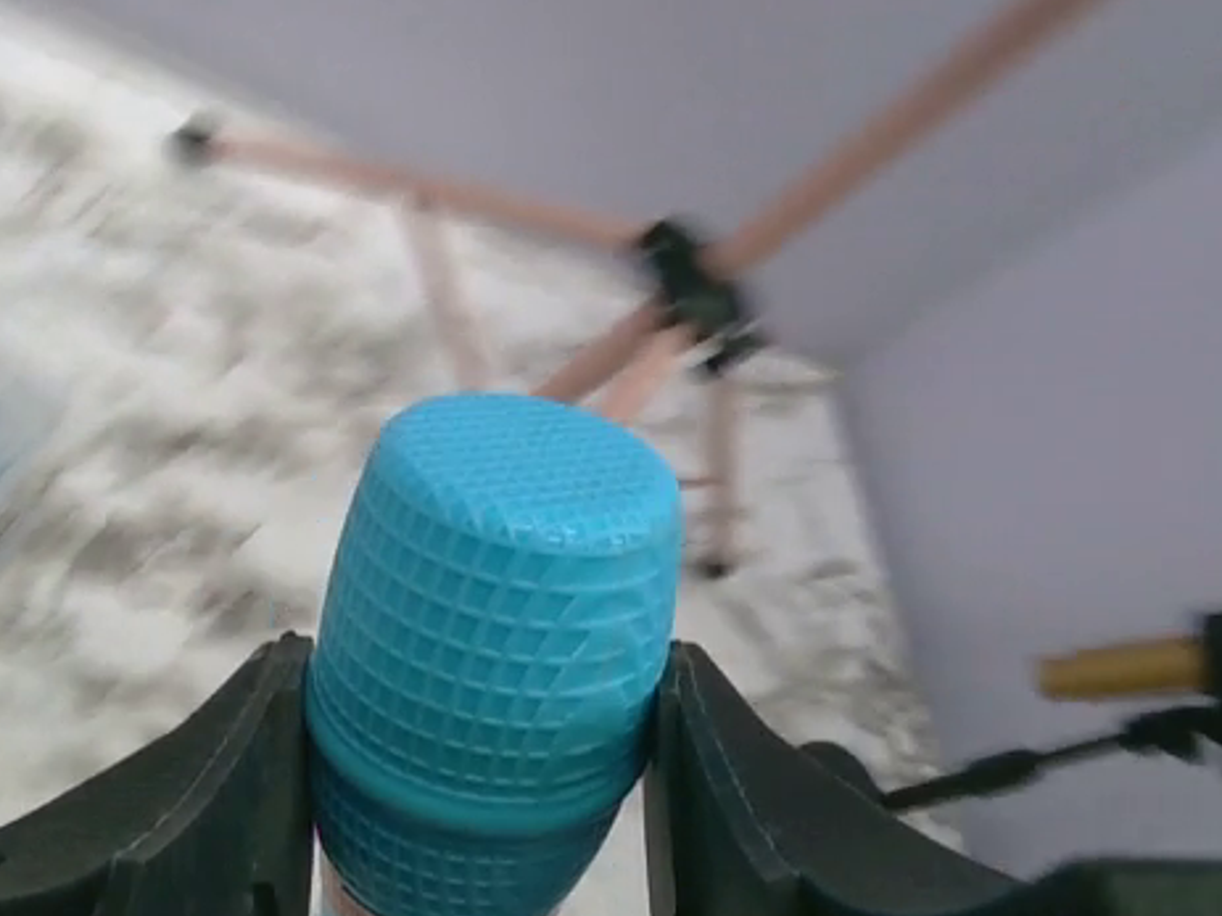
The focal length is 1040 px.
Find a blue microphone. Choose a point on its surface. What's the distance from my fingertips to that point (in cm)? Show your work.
Where the fingertips would meet: at (489, 666), depth ≈ 14.9 cm
Blue microphone: at (489, 655), depth ≈ 11.1 cm
Ahead = object depth - fingertip depth = 11.1 - 14.9 = -3.8 cm
Right of the fingertips ≈ 0.2 cm
Down from the fingertips ≈ -0.6 cm
Total distance = √(ahead² + right² + down²) = √((-3.8)² + 0.2² + (-0.6)²) = 3.9 cm
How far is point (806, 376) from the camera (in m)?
0.953
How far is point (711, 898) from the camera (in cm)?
8.9
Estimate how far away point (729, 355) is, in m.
0.452
